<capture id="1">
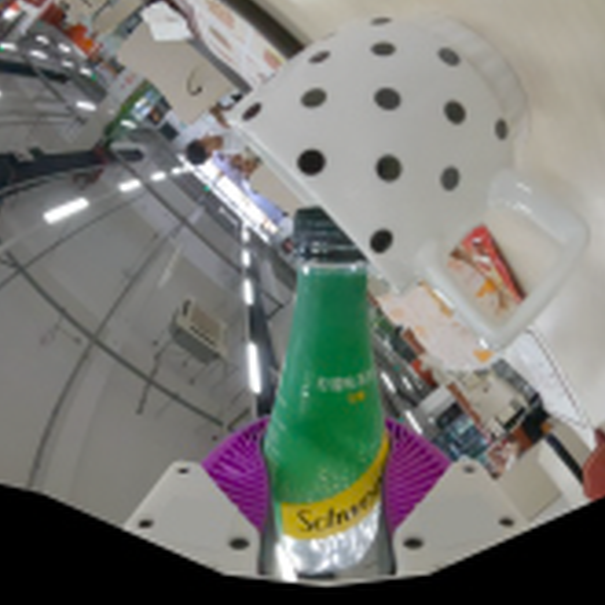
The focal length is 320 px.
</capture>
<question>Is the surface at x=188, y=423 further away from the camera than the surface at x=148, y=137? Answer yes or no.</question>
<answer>No</answer>
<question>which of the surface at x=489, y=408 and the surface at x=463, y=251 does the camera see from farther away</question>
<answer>The surface at x=489, y=408, I'd say.</answer>
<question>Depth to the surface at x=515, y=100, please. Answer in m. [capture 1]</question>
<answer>The depth is 0.07 m.</answer>
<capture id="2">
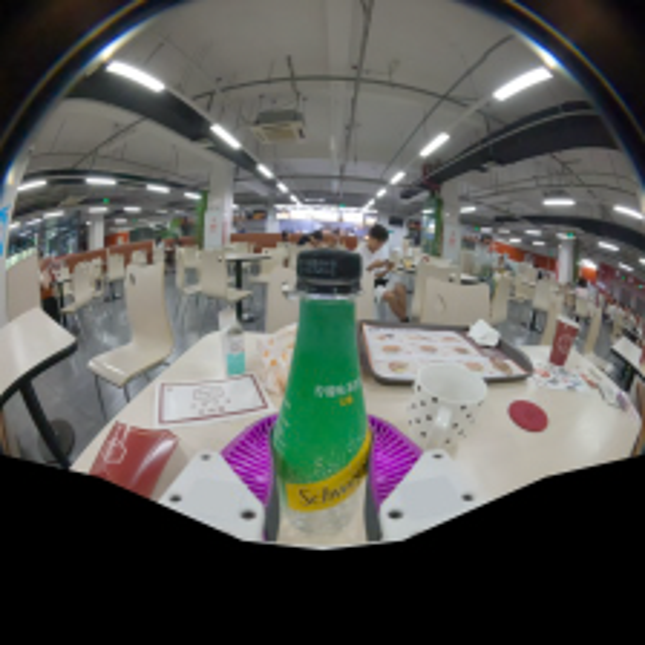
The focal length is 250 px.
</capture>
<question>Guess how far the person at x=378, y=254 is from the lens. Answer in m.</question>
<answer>It's 2.52 m away.</answer>
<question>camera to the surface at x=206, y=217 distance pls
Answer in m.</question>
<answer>Roughly 6.12 m.</answer>
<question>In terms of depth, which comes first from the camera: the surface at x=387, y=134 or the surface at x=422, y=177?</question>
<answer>The surface at x=387, y=134 sits closer.</answer>
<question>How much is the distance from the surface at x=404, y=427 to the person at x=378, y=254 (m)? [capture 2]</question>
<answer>Roughly 2.42 m.</answer>
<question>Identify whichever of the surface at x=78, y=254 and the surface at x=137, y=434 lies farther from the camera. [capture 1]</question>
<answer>I'd go with the surface at x=78, y=254.</answer>
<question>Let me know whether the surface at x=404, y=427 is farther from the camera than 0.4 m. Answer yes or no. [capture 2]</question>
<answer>No</answer>
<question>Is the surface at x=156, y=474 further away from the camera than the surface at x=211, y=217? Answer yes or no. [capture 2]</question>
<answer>No</answer>
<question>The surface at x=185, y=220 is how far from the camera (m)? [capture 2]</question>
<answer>6.63 m, roughly.</answer>
